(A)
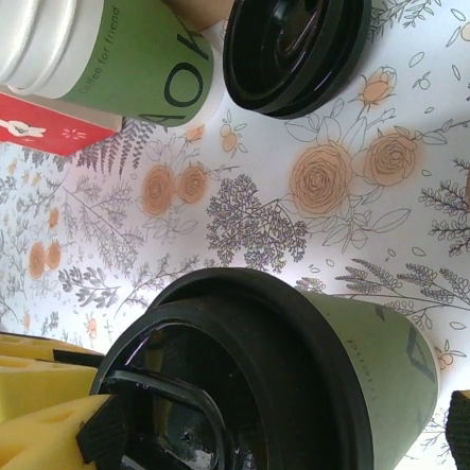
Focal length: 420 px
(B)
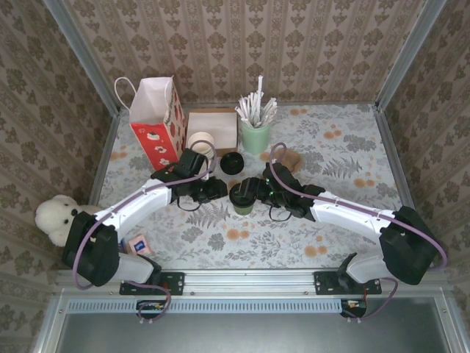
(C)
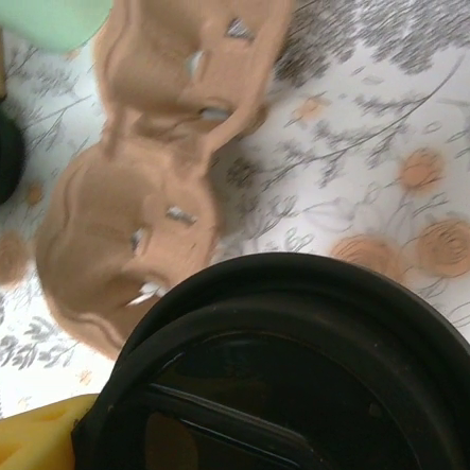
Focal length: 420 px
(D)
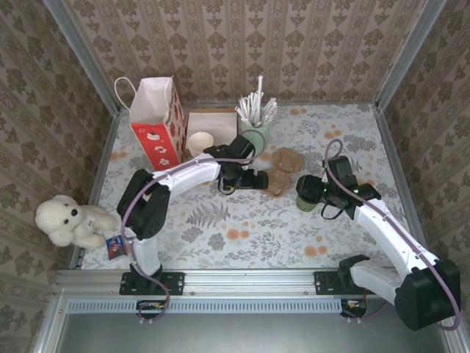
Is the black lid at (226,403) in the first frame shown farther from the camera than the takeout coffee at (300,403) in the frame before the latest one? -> yes
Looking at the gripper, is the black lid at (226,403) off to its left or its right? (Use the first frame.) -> left
